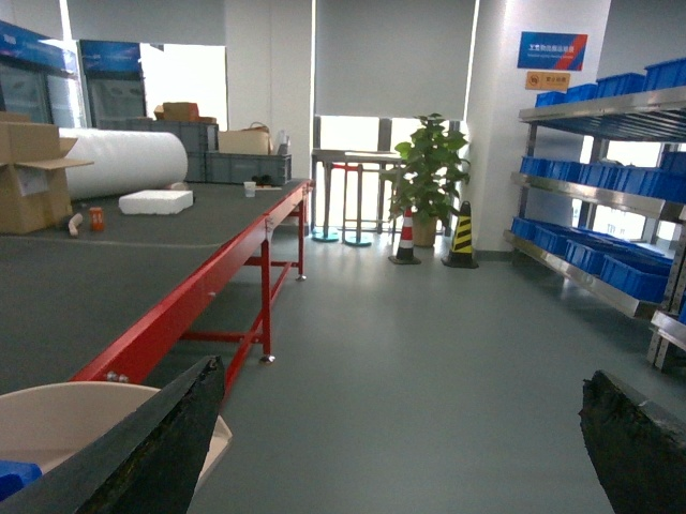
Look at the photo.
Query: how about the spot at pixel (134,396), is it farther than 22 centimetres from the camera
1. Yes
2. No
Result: 1
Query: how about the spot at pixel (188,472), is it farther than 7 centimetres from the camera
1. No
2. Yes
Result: 2
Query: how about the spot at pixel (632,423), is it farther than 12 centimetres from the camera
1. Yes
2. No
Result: 2
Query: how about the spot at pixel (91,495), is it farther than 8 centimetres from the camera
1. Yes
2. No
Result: 2
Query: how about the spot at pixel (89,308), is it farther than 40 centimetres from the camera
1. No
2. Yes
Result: 2
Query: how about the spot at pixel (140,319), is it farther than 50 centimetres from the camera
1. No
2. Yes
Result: 2
